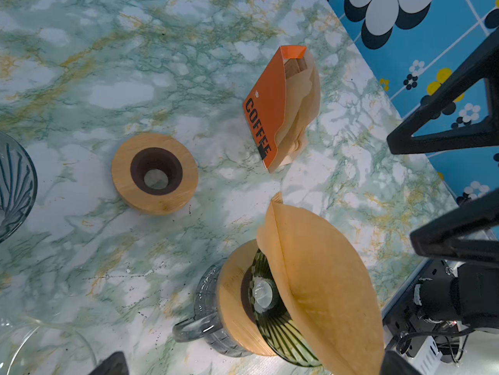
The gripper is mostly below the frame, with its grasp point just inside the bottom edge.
Which direction, left or right, aligns the end effector with the orange box at (x=281, y=102)? Answer in JSON.
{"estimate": "right"}
Tell me the up/down offset of the orange box at (x=281, y=102) relative to the end effector's line of sight in the wrist image. Measure in cm. Answer in JSON. Use signs: + is down.
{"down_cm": -5.7}
distance camera the orange box at (x=281, y=102)
Measure in cm. Answer in JSON.
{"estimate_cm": 34.8}
